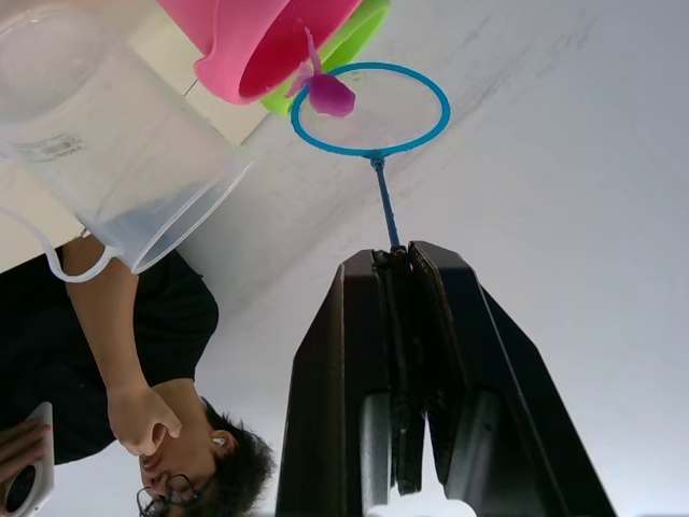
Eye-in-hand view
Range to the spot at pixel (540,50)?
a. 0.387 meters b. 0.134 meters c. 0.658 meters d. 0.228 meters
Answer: c. 0.658 meters
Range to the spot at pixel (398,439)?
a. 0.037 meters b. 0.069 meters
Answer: b. 0.069 meters
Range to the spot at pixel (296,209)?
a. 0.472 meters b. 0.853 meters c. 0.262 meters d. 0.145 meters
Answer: b. 0.853 meters
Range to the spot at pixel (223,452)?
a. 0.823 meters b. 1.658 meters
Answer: a. 0.823 meters
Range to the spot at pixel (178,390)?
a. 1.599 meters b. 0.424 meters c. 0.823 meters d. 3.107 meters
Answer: c. 0.823 meters
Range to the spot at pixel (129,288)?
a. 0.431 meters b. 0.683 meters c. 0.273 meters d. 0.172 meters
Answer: b. 0.683 meters
